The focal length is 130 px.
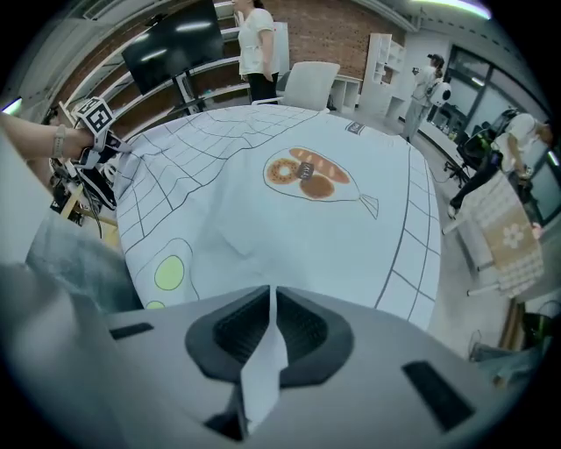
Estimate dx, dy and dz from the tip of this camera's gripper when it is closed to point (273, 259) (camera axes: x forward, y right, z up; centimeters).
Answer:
(3.1, 0.7, 1.4)

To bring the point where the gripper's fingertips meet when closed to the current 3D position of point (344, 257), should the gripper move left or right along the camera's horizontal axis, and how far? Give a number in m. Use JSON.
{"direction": "right", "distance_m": 0.084}

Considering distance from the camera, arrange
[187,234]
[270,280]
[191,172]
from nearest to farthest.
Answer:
[270,280]
[187,234]
[191,172]

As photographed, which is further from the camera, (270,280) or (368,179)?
(368,179)

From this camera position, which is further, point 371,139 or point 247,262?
point 371,139

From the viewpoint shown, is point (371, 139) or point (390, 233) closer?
point (390, 233)

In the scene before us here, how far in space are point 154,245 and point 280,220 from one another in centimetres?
18.2

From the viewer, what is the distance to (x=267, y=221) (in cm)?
15.9

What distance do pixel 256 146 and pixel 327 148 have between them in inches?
5.60

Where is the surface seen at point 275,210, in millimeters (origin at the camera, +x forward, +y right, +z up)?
(166, 2, 15)

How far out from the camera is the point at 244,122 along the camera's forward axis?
0.318m

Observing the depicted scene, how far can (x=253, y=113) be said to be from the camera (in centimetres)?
35.3

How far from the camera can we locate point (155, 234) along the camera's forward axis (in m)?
0.158

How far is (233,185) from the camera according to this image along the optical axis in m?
0.193

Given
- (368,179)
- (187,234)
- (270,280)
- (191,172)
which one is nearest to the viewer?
(270,280)

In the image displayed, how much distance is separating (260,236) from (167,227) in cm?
14.1

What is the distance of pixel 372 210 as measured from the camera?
0.513 ft

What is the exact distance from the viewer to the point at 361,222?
15.0cm

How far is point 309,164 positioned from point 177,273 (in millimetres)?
248

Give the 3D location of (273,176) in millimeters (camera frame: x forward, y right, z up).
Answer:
(196, 0, 72)

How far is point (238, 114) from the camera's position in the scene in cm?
33.9

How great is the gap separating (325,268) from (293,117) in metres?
0.396

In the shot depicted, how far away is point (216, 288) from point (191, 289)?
0.032 metres

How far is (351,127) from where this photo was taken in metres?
0.282

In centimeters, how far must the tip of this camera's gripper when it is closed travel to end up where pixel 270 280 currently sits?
2.2

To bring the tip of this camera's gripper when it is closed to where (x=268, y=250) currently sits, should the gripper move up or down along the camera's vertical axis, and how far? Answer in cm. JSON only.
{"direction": "up", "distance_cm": 2.3}

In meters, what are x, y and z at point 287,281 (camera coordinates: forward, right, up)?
(0.126, 0.014, -0.058)
